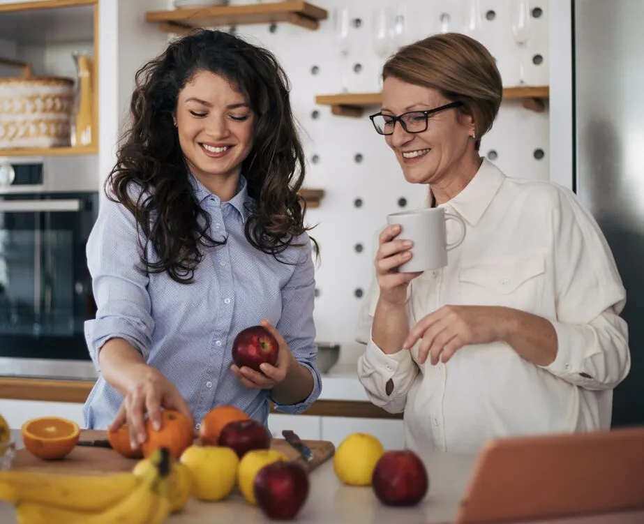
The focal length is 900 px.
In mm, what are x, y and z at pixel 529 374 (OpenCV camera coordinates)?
(383, 208, 1671)

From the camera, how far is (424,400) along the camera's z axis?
5.68ft

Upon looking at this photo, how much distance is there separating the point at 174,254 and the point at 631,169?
133 centimetres

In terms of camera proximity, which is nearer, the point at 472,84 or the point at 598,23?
the point at 472,84

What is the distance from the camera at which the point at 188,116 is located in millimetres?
1637

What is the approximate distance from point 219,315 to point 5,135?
5.63 ft

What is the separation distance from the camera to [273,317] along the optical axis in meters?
1.74

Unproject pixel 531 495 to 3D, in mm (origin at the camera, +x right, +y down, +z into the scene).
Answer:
(206, 230, 891)

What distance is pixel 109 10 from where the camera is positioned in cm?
286

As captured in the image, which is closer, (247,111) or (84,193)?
(247,111)

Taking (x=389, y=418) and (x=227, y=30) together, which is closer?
(x=389, y=418)

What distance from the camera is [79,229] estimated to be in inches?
117

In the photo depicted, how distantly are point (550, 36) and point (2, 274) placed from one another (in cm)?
192

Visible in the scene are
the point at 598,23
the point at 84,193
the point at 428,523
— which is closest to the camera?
the point at 428,523

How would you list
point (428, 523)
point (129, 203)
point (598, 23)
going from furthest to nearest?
point (598, 23), point (129, 203), point (428, 523)

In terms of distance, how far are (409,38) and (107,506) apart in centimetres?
223

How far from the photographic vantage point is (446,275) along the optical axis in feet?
5.85

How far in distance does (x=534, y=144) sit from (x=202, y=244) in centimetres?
156

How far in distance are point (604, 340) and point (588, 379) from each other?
79 mm

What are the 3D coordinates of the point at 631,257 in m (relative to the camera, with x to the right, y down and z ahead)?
(0.80, -0.01, 2.35)

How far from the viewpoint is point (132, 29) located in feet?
9.73

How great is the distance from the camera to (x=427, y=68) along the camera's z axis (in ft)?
5.70

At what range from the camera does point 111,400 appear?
1.66m
